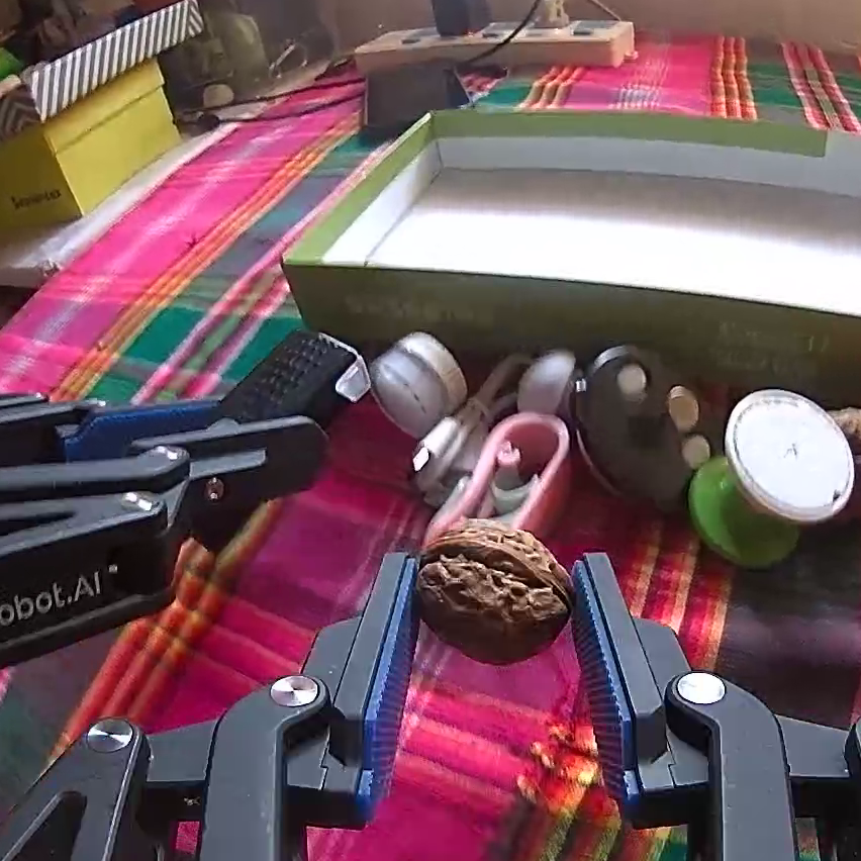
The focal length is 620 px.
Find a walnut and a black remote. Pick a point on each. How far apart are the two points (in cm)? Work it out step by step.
Walnut: pixel (490, 587), depth ≈ 10.7 cm
Black remote: pixel (304, 378), depth ≈ 15.7 cm
Difference in the image plane ≈ 6.2 cm
Depth difference = 15.7 − 10.7 = 5.0 cm
Straight-line distance = √(difference in the image plane² + depth difference²) = √(6.2² + 5.0²) = 8.0 cm
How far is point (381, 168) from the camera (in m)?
0.27
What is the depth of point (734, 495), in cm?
15.3
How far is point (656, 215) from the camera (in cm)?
26.2
